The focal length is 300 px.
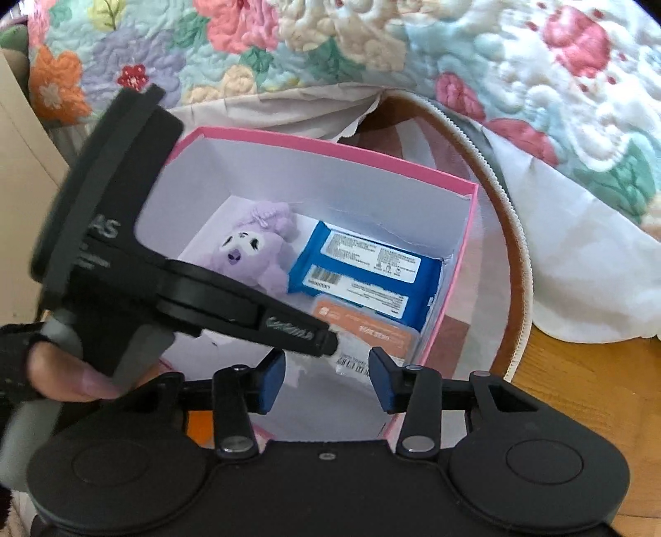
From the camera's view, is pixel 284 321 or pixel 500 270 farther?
pixel 500 270

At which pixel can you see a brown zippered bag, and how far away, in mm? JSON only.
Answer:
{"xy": [518, 267], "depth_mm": 210}

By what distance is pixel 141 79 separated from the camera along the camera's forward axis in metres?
0.27

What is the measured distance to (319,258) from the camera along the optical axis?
280 mm

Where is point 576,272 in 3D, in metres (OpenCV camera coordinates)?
(0.188, -0.011, 0.175)

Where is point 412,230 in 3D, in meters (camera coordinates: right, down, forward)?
(0.076, -0.049, 0.261)

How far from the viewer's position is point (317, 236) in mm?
295

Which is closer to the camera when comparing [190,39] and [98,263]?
[98,263]

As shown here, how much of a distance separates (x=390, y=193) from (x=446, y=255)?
79 mm

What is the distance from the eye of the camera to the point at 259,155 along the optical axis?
10.87 inches

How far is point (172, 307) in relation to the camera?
0.311ft

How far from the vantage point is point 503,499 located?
37 mm

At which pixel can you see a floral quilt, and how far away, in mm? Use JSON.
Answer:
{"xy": [372, 46], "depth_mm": 174}

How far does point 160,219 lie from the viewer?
0.28 meters

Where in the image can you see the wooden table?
(586, 372)

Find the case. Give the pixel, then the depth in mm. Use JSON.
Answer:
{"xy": [367, 331], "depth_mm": 227}

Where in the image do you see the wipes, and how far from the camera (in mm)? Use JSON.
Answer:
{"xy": [363, 272], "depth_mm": 271}

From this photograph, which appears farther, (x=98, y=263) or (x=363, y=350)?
(x=363, y=350)

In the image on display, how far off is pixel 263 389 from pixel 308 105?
30.5cm

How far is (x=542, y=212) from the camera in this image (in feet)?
0.57

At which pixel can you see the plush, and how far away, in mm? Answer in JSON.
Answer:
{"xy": [252, 255], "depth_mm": 268}

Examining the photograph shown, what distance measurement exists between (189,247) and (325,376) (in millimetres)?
219

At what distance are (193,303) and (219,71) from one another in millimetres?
324
